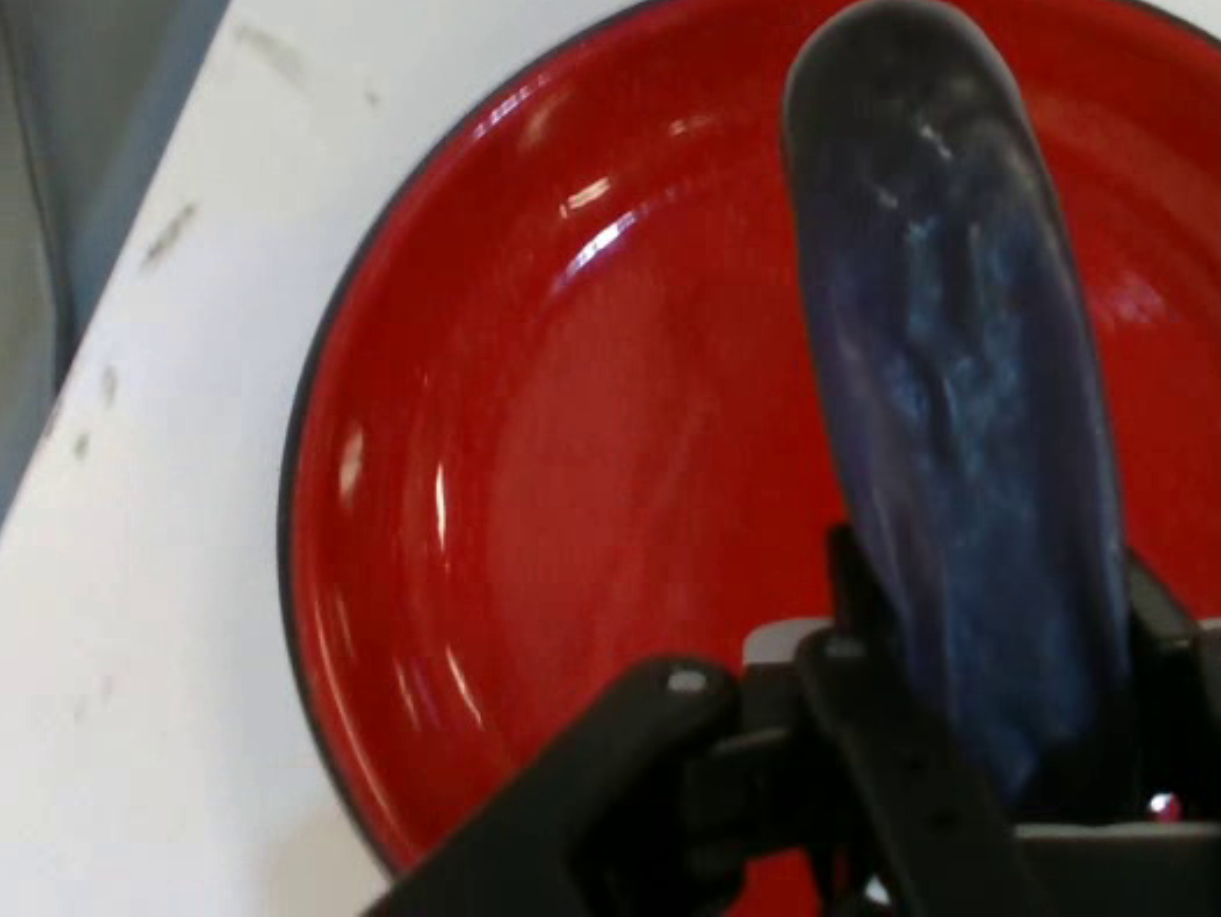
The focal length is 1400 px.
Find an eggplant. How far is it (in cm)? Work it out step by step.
Location: (969, 432)
Opposite edges: (828, 439), (1104, 384)
Size in the image = sqrt((1104 - 828)^2 + (439 - 384)^2) = 281 px
Actual size: about 3.1 cm
Depth = focal length * actual size / size in the image = 1400 * 3.1 / 281 = 15.4 cm
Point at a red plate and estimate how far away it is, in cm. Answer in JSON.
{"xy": [565, 502], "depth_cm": 31.7}
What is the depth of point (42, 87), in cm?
60.3
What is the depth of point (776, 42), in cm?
32.3
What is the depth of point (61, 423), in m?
0.33
